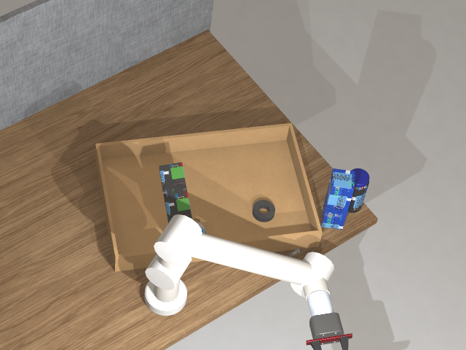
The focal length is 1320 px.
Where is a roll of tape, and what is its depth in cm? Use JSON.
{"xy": [263, 205], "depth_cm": 390.0}
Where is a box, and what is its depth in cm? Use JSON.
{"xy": [338, 198], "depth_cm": 376.9}
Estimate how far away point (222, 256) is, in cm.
348.3
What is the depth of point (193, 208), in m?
3.888
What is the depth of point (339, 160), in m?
4.814
